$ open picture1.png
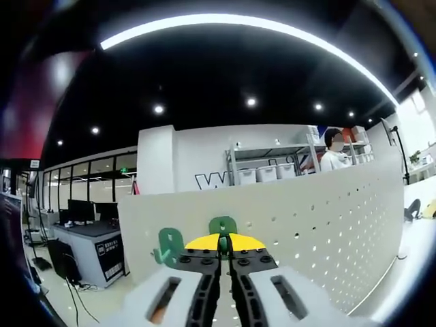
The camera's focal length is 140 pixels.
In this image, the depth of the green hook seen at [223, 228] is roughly 0.12m.
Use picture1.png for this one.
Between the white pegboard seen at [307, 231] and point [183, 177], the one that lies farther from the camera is point [183, 177].
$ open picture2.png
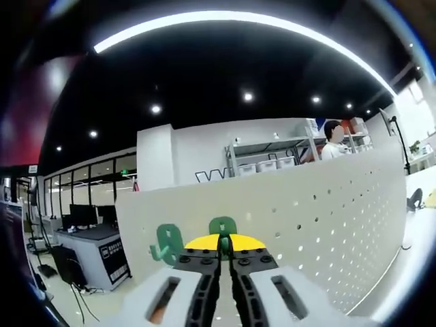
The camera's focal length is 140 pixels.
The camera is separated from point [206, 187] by 0.13m.
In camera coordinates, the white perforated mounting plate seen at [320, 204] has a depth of 0.13m.
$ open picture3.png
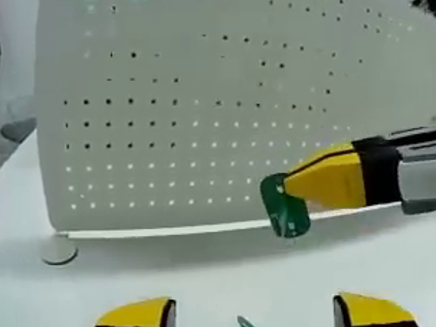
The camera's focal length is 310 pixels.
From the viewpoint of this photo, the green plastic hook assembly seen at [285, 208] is 0.18m away.
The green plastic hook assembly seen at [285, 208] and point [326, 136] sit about 0.27m from each other.
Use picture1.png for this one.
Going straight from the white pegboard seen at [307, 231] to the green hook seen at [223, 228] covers 0.09m.
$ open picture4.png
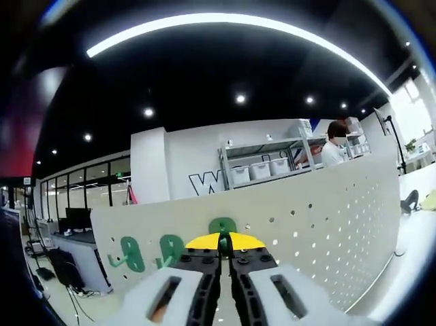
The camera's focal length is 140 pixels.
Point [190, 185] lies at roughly 2.53m from the camera.
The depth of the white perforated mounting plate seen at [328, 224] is 0.13m.
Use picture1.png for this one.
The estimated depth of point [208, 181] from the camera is 2.58m.
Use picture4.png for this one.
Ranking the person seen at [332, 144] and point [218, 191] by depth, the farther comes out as point [218, 191].
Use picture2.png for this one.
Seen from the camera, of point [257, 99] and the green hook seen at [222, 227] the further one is point [257, 99].
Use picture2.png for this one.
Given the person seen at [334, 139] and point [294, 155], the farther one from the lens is point [294, 155].
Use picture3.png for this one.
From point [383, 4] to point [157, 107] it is 0.36m.
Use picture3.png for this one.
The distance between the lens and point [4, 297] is 0.25m.
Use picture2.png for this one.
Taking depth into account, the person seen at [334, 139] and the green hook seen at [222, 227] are 1.72m apart.
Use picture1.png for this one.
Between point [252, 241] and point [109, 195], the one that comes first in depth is point [252, 241].
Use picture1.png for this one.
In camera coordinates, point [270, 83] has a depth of 2.25m.
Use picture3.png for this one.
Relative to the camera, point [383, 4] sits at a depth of 0.36m.
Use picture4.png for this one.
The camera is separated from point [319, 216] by 0.14m.
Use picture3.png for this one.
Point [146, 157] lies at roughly 0.36m from the camera.
